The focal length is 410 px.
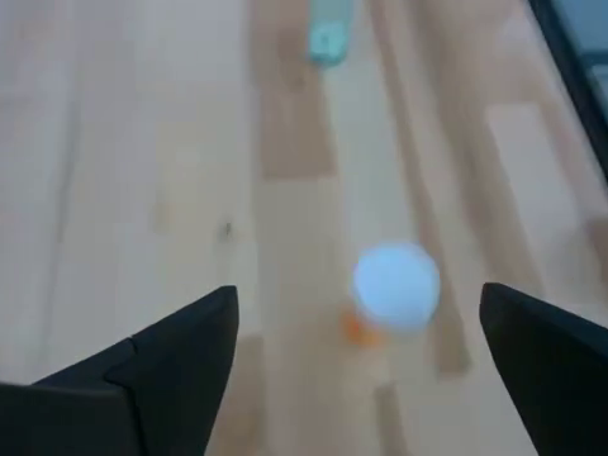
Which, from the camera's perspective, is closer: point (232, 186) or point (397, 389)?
point (397, 389)

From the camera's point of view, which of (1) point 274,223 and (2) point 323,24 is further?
(2) point 323,24

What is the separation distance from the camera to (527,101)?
0.228 meters

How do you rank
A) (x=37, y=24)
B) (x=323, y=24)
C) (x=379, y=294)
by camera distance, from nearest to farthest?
(x=379, y=294), (x=323, y=24), (x=37, y=24)

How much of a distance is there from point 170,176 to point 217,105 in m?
0.048

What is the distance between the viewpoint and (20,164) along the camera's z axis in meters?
0.202

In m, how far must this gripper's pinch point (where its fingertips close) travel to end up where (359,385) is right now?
0.072

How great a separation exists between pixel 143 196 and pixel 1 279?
0.220 feet

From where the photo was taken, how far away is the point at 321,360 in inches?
6.66

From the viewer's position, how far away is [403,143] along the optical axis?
0.214 metres

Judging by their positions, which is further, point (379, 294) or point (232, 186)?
point (232, 186)

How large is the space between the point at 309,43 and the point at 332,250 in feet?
0.409

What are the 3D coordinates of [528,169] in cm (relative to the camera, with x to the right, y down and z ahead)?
(11.8, -3.1, 21.0)

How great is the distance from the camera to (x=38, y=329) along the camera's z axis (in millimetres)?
171

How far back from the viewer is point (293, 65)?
0.764ft

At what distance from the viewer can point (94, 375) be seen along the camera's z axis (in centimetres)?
6.2

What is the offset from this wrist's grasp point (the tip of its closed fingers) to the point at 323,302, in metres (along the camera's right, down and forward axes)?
(-0.006, 0.012, 0.070)

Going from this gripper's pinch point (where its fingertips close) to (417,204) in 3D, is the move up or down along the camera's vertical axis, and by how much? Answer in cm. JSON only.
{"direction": "up", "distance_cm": 3.2}

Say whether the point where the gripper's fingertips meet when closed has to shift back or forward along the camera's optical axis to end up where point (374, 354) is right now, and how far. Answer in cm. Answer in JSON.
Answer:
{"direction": "forward", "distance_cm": 6.2}

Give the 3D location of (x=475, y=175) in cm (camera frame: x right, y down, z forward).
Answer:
(8.8, -2.7, 20.7)

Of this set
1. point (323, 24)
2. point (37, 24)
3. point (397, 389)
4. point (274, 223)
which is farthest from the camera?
point (37, 24)

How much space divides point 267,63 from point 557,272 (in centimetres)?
18.6

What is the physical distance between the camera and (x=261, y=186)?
0.201 meters

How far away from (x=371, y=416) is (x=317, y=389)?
24 mm

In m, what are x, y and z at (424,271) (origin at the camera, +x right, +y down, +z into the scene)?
(0.036, 0.013, 0.121)

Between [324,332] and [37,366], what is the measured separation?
0.115 m

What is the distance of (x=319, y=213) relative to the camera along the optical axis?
0.196 metres
